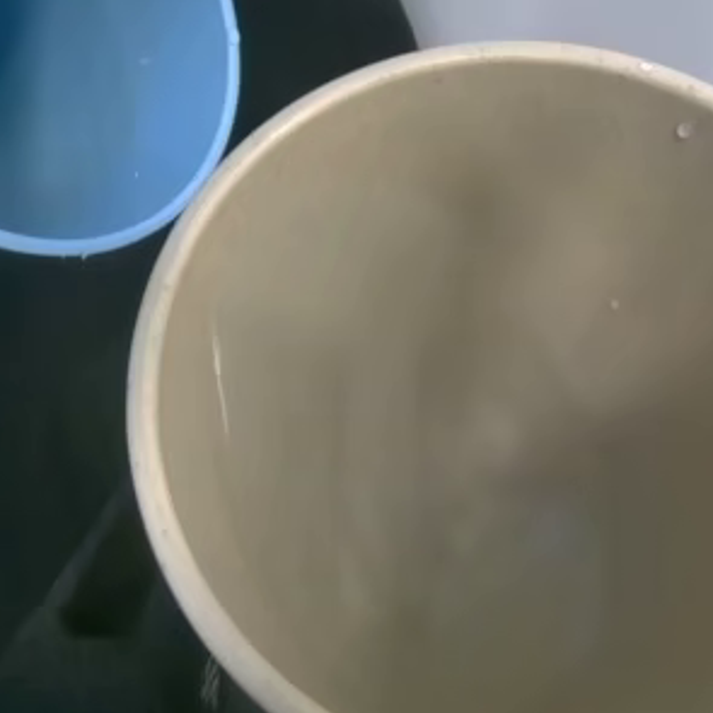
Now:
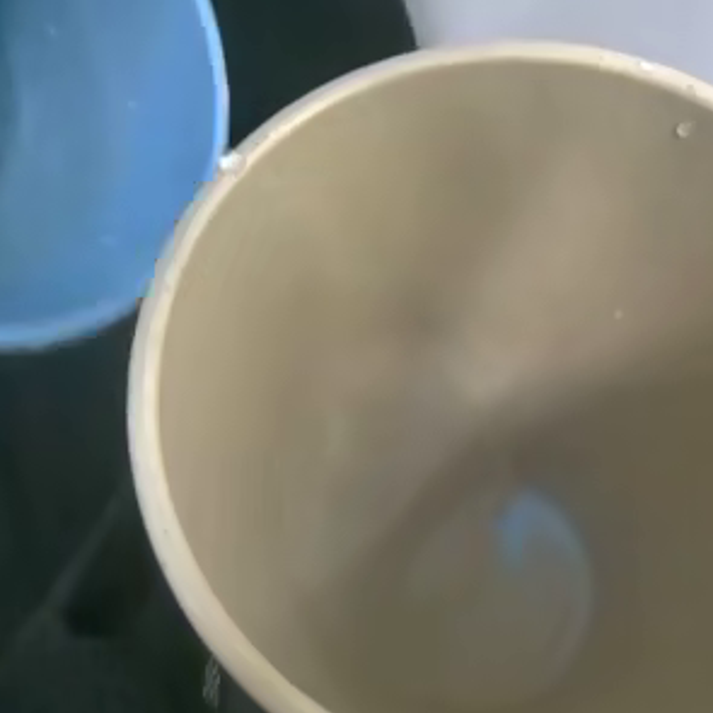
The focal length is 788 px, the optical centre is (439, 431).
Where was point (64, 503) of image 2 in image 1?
[109, 473]
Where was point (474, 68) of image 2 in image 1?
moved
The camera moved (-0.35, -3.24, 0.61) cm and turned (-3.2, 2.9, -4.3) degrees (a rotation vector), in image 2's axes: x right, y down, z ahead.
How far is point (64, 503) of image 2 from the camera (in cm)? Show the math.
Same point in image 1: (109, 473)
Lens distortion: small
With the camera's turn undone = (109, 473) rotated by (3.2, -2.9, 4.3) degrees = (61, 403)
Disparity in y = 403 − 503 = -100 px
Pixels from centre = 403 − 431 = -28 px
Depth = (focal length × move down − pixels from centre × move ahead) ÷ disparity = (788 × (-3.24) − (-28) × 0.61) ÷ (-100) = (-2553.12 − (-17.08)) ÷ (-100) = -2536.04 ÷ (-100) = 25.4 cm
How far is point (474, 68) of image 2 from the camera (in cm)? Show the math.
Same point in image 1: it moved, so can't triangulate
Depth by eye ≈ 8.7 cm
